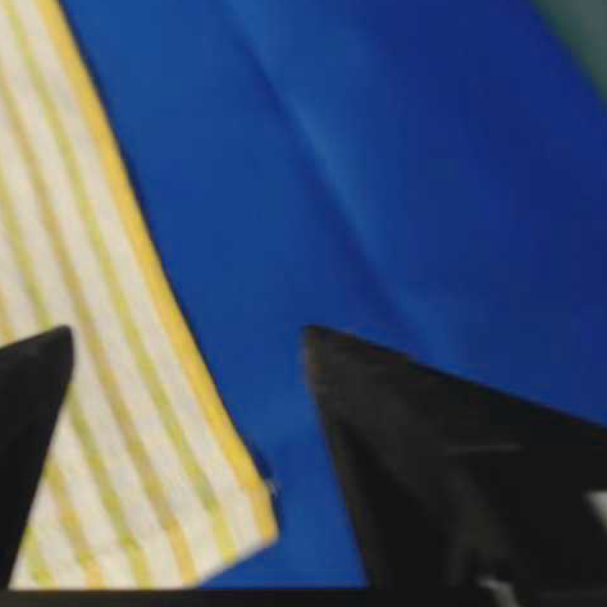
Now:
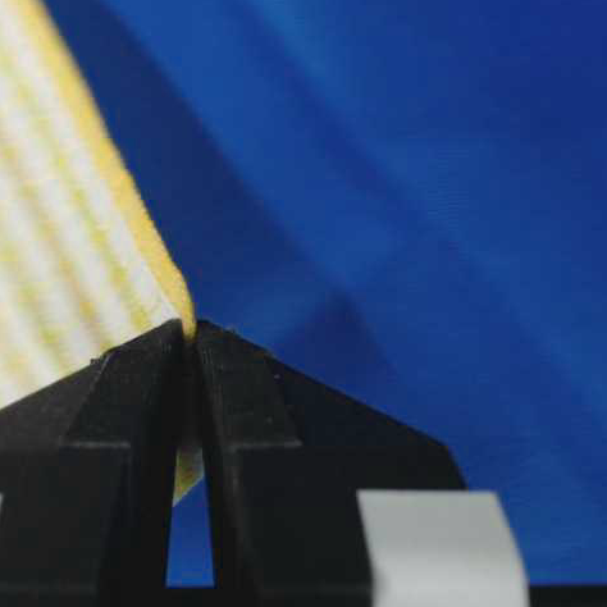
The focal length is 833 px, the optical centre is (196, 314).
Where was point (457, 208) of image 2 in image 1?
[451, 358]
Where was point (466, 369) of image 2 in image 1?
hidden
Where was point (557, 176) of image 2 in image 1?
[534, 344]
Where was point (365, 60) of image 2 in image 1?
[392, 227]
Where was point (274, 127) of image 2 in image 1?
[313, 270]
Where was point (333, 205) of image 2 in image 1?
hidden
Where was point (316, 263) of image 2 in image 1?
hidden
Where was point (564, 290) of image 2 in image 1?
hidden
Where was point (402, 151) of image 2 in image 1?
[413, 305]
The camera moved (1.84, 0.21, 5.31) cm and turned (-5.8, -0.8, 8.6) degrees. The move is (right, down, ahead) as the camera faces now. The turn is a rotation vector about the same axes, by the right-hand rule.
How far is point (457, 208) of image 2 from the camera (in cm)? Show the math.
Same point in image 1: (451, 358)
Lens distortion: small
Without the rotation = (451, 358) rotated by (5.8, 0.8, -8.6) degrees = (462, 234)
Shift in y = 234 − 208 = 26 px
Pixels from centre = 234 − 314 = -80 px
Depth = (focal length × move down − pixels from centre × move ahead) / shift = (833 × 0.21 − (-80) × 5.31) / 26 = (174.93 − (-424.8)) / 26 = 599.73 / 26 = 23.1 cm
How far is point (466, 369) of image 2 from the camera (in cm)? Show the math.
Same point in image 1: hidden, so can't triangulate
Depth ≈ 21.7 cm
